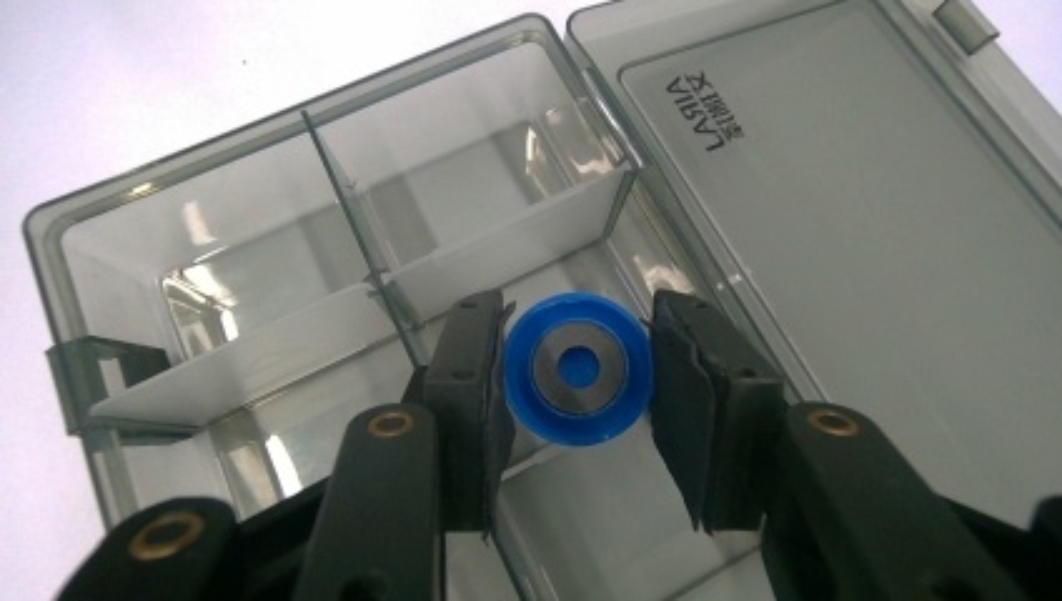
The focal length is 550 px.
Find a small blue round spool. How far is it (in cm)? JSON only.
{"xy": [577, 344], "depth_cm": 9.4}
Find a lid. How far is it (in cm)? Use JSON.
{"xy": [845, 131], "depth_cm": 17.2}
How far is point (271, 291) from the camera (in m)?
0.159
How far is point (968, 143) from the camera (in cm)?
17.3
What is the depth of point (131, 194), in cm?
12.4
